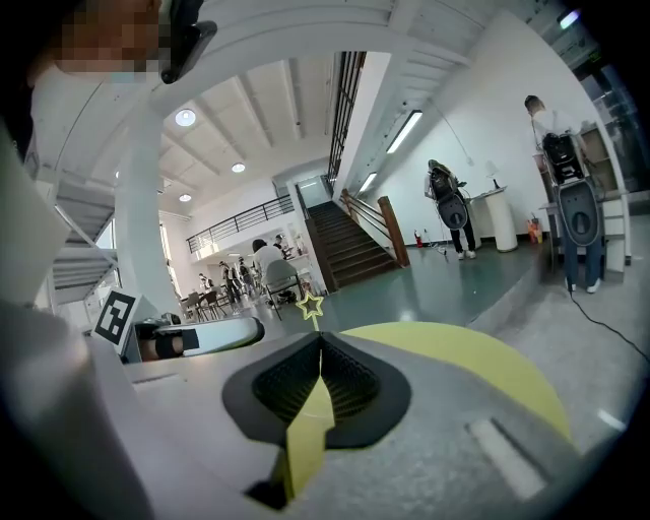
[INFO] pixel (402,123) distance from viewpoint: 2097mm
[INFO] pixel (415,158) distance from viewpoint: 2572mm
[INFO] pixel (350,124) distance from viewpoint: 2169mm
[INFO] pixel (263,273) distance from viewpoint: 1890mm
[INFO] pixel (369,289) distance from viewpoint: 1995mm
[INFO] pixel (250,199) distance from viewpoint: 6279mm
